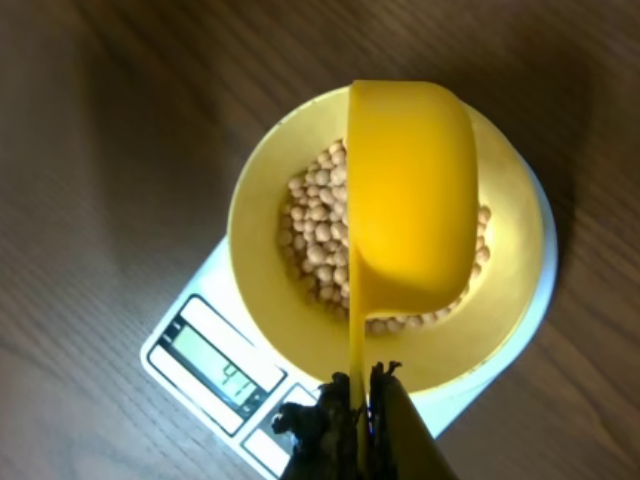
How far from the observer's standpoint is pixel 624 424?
9.67 inches

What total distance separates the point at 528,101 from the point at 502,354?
129mm

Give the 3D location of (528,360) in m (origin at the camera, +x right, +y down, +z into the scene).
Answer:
(0.113, 0.065, 0.252)

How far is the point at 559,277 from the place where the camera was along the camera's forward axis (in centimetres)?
24.6

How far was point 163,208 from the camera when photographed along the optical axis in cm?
28.6

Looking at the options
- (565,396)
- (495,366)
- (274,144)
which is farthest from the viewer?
(565,396)

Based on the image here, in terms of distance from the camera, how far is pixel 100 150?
290 millimetres

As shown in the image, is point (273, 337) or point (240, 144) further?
point (240, 144)

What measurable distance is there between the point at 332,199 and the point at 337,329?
2.32 inches

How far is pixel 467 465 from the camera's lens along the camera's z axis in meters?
0.264

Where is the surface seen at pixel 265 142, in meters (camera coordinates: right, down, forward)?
(-0.020, -0.037, 0.186)

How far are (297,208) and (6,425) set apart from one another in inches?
10.13

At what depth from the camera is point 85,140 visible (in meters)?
0.292

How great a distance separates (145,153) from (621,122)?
0.258 metres

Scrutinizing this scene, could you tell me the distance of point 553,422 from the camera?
253 mm

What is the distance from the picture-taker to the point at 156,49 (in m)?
0.279

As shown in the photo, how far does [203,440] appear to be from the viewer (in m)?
0.294

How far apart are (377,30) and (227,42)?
0.272ft

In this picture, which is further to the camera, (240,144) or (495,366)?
(240,144)

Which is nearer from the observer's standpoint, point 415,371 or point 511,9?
point 415,371

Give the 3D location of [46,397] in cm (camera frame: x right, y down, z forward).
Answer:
(-17.3, 10.0, 31.3)

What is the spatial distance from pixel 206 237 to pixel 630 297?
23.3cm

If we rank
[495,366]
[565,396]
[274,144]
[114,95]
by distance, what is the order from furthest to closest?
[114,95] > [565,396] > [495,366] > [274,144]
